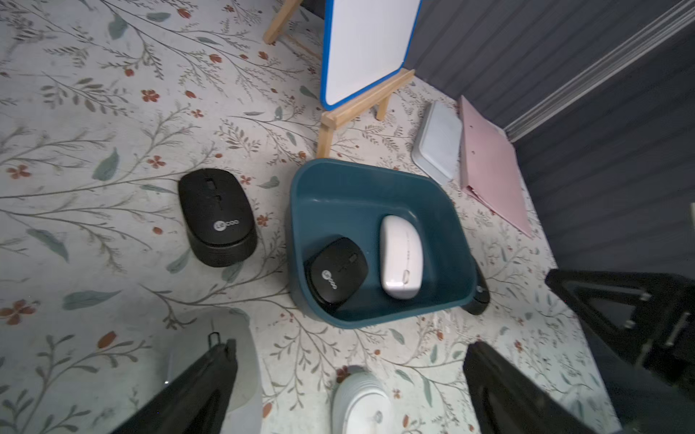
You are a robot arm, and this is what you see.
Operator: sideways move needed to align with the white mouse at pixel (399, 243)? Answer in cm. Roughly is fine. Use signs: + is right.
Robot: 7
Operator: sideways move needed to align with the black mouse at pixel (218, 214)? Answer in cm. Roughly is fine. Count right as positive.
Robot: -12
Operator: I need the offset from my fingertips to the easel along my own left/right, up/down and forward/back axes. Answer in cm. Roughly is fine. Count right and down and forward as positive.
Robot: (-1, -6, 22)
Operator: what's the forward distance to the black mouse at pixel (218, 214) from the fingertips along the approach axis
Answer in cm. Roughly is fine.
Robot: 14
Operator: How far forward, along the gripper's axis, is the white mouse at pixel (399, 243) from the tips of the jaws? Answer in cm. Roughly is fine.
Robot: 20
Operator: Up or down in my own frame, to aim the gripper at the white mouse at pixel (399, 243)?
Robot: down
